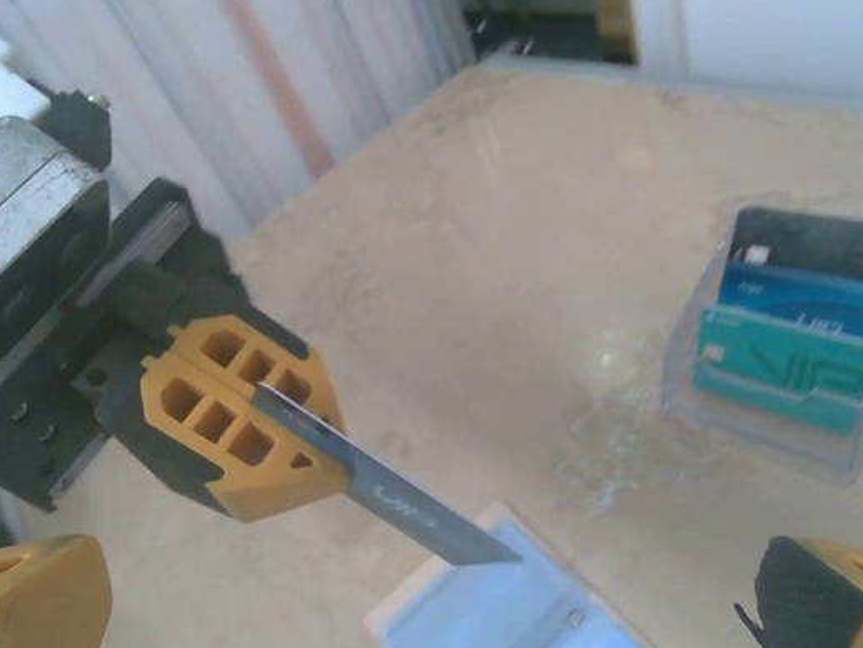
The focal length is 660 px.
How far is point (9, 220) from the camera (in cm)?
13.0
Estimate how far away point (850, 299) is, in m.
0.344
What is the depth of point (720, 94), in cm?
62.0
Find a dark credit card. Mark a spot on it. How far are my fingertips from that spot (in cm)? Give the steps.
Where the fingertips would meet: at (434, 567), depth ≈ 9.4 cm
Dark credit card: at (400, 510), depth ≈ 19.2 cm
Forward = object depth - fingertip depth = 19.2 - 9.4 = 9.8 cm
Right of the fingertips ≈ -0.9 cm
Down from the fingertips ≈ 1.9 cm
Straight-line distance = √(forward² + right² + down²) = √(9.8² + (-0.9)² + 1.9²) = 10.0 cm
